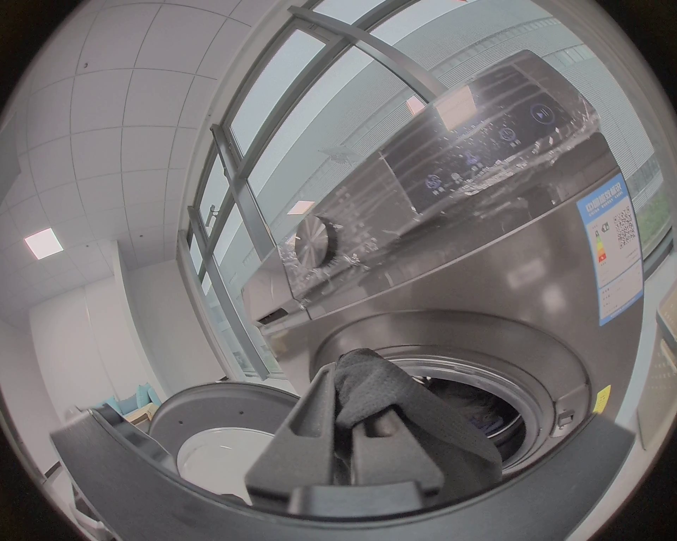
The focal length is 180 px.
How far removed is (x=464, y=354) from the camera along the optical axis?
0.155 meters

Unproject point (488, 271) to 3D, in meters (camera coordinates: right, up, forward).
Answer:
(0.119, -0.001, 0.121)

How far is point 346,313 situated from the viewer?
0.711ft

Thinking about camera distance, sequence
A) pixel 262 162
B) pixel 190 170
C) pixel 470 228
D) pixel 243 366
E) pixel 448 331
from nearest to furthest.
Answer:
pixel 470 228, pixel 448 331, pixel 262 162, pixel 190 170, pixel 243 366

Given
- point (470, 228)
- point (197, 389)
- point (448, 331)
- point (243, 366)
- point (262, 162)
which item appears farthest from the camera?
point (243, 366)

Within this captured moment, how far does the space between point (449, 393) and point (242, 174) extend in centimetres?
200.9

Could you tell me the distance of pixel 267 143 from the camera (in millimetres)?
1266

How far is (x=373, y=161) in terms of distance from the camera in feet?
0.512

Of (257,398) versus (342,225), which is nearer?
(342,225)

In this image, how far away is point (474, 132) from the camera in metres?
0.096

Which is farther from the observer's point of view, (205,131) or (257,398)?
(205,131)

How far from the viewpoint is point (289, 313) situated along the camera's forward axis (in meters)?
0.284

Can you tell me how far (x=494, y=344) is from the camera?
0.436ft

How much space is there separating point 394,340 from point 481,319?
9.7cm

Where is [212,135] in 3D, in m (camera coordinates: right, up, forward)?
(-1.484, 1.582, 1.574)

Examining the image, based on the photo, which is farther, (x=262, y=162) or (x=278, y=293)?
(x=262, y=162)

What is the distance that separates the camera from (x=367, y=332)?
0.708ft

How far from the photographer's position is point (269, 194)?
4.584 ft

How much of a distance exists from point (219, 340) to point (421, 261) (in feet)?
11.255

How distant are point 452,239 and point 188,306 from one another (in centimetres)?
419.2

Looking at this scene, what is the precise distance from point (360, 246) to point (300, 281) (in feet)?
0.336

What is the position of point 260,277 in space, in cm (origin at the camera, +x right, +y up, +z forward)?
(-14.3, -1.5, 31.9)

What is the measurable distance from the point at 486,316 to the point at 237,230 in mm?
2115
